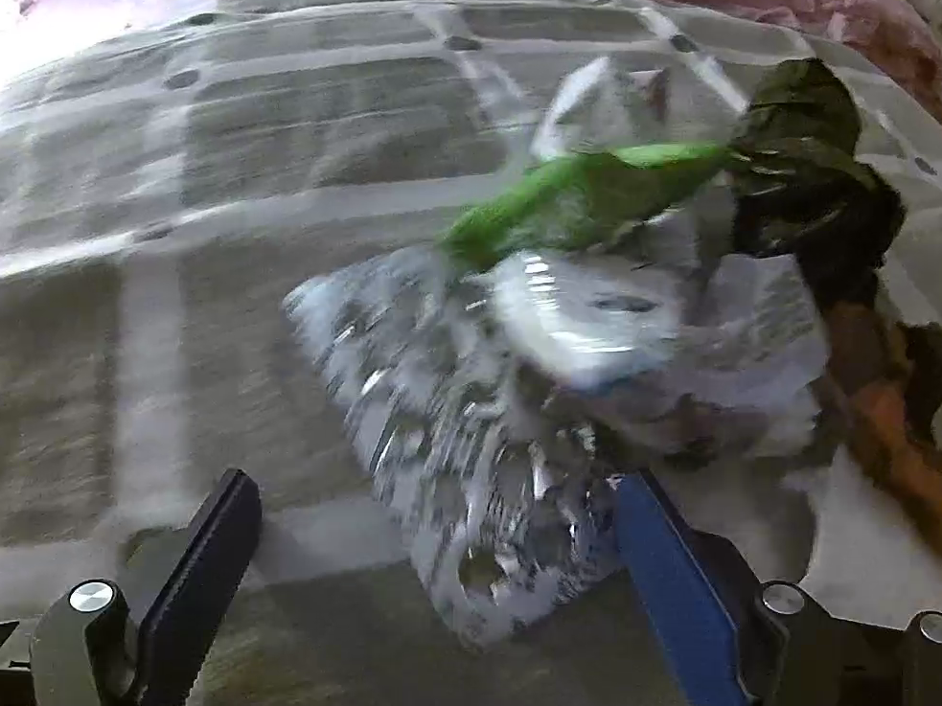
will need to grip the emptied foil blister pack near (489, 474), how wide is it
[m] 0.042
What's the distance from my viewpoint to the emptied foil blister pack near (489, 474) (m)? 0.112
